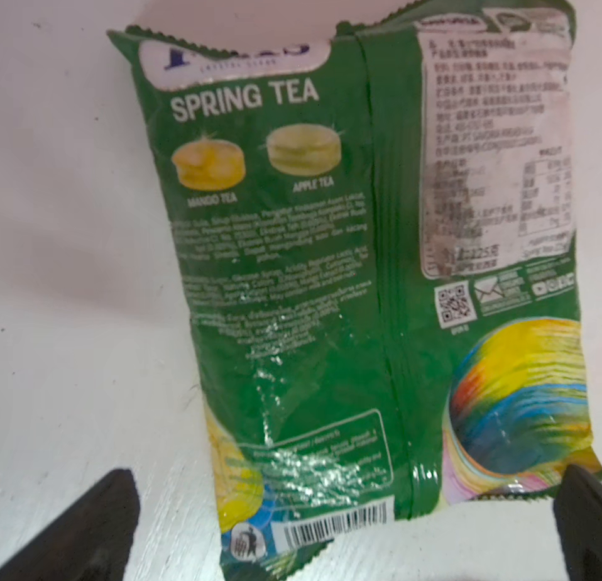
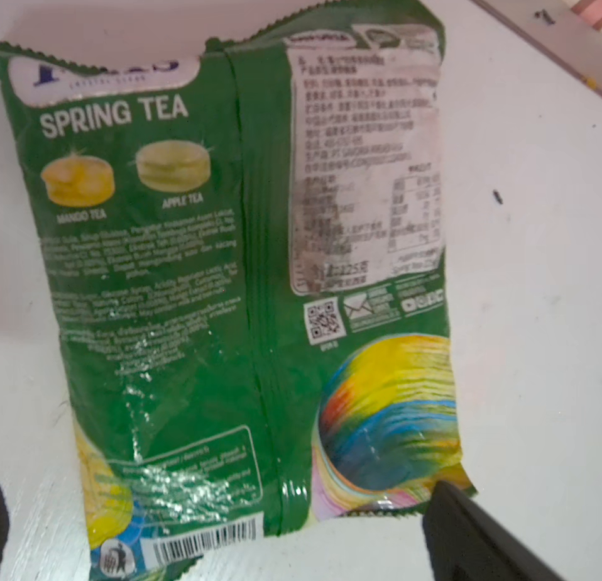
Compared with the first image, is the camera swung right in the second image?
yes
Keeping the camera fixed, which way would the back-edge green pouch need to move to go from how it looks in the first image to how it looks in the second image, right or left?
left
